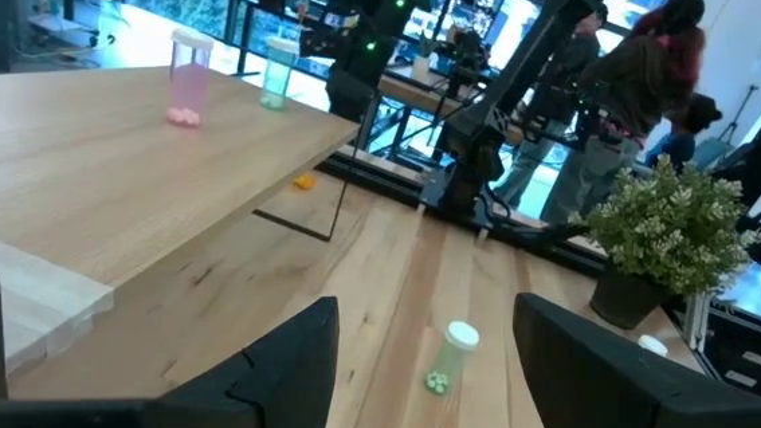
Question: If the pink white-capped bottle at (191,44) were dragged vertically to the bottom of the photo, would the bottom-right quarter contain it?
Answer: no

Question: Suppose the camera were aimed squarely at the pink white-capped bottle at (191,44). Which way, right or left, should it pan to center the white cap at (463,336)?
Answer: right

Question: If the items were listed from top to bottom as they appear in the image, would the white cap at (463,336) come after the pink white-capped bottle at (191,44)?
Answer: yes

